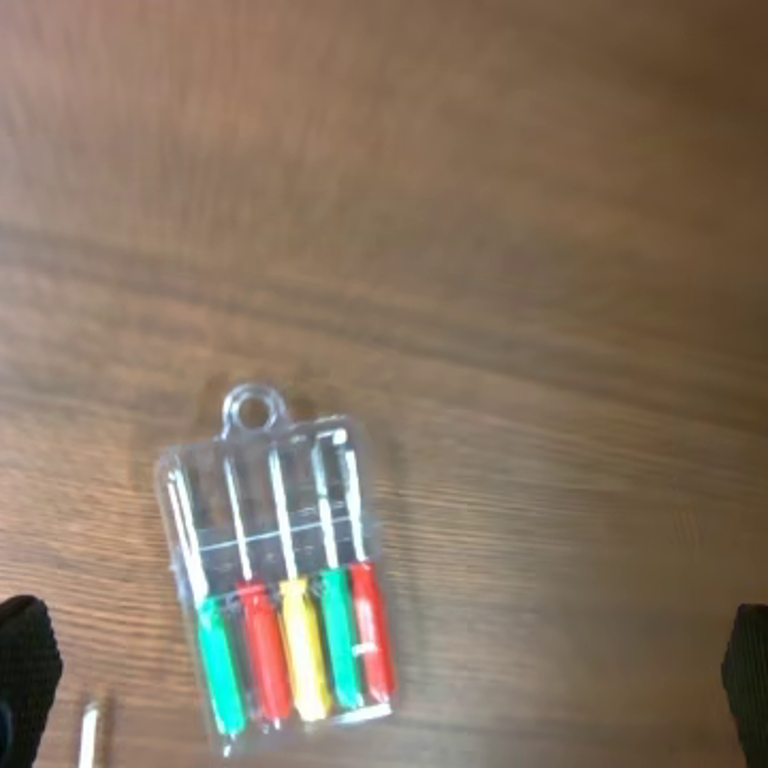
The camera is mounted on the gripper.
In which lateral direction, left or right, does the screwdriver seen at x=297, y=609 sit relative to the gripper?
Left
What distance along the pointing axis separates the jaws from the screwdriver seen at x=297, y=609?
Around 5.0 inches
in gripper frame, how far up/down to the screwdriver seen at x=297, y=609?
4.5 inches down
